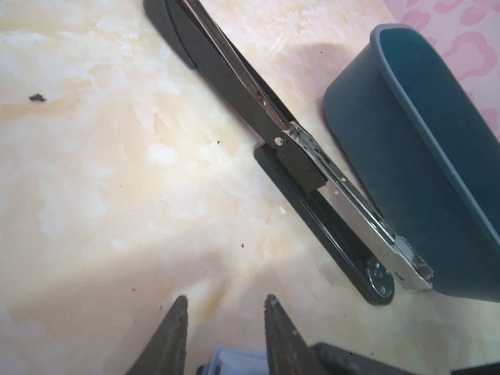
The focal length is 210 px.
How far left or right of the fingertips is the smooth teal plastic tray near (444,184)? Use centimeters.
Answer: right 16.4 centimeters
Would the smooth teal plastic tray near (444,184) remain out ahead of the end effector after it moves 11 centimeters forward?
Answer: no
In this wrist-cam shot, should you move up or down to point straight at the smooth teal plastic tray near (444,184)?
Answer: up
